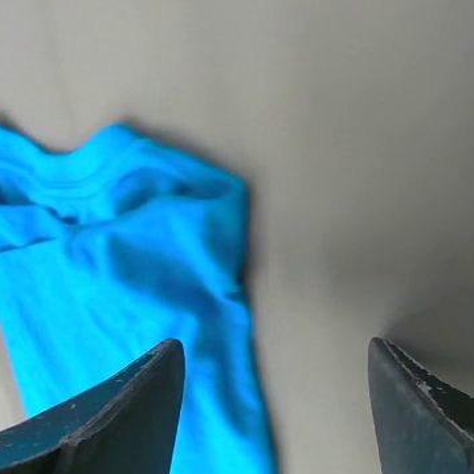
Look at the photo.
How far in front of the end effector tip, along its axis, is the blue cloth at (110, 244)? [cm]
6.4
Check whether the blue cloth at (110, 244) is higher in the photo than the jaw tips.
yes
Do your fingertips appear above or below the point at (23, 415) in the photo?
above
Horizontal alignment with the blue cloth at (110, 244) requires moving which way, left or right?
left
